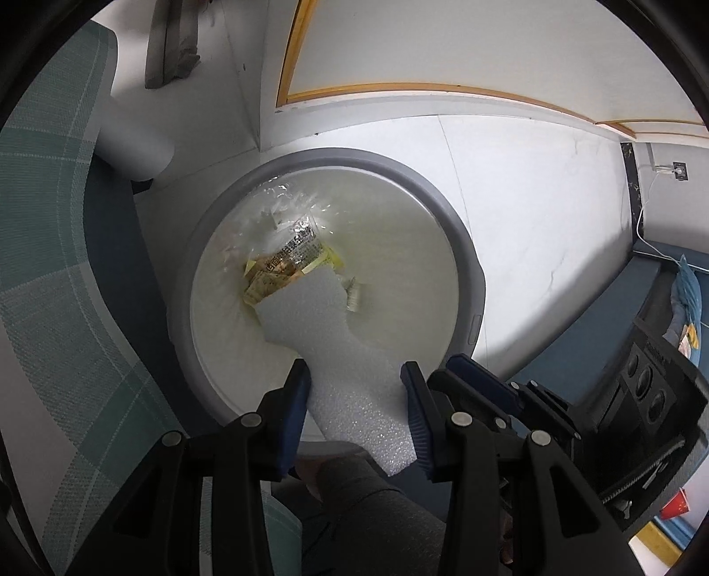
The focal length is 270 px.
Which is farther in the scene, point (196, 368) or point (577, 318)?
point (577, 318)

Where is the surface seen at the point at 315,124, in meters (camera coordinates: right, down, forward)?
(-0.045, -0.211, 0.272)

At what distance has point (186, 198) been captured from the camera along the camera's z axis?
27.8 cm

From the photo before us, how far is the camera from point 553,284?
1.663ft

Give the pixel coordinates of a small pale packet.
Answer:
[355,297]

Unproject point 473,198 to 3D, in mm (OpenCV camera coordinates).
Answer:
(194, -169, 389)

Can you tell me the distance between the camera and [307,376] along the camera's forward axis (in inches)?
4.05

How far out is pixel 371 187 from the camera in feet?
0.53

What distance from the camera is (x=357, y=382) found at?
3.98 inches

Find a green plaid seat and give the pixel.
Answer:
(53,266)

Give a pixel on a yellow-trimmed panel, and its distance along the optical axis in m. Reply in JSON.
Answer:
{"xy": [399, 87], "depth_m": 0.222}

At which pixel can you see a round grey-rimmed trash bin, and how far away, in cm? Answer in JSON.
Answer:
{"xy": [465, 275], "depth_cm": 17.3}

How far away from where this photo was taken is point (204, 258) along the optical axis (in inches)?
5.16

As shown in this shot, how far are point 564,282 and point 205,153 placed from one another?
76.2 cm

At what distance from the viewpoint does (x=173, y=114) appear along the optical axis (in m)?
0.24

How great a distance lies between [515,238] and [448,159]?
0.20 meters

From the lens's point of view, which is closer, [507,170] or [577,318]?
[507,170]

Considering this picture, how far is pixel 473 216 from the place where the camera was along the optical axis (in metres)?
0.40

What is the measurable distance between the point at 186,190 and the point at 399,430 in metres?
0.35

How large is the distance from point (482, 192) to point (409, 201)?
1.021ft

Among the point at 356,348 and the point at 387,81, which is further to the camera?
the point at 387,81

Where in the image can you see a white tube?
(133, 146)
